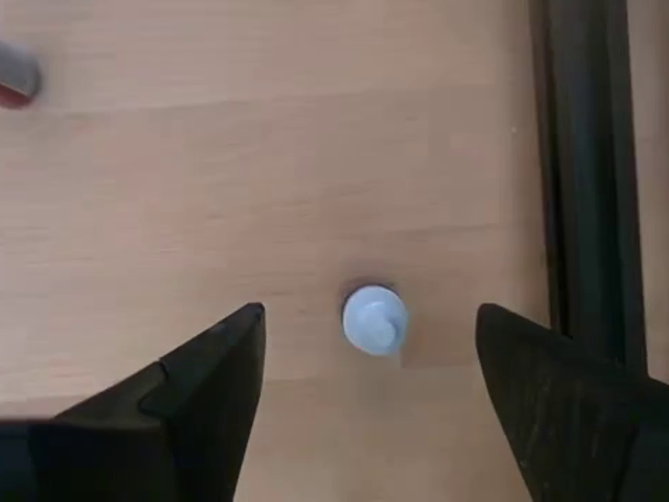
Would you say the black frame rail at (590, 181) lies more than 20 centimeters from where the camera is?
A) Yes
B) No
B)

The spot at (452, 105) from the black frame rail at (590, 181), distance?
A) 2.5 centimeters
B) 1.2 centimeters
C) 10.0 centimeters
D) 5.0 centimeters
D)

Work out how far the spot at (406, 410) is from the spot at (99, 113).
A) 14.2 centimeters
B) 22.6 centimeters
A)

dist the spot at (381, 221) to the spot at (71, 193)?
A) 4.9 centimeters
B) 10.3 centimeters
B)

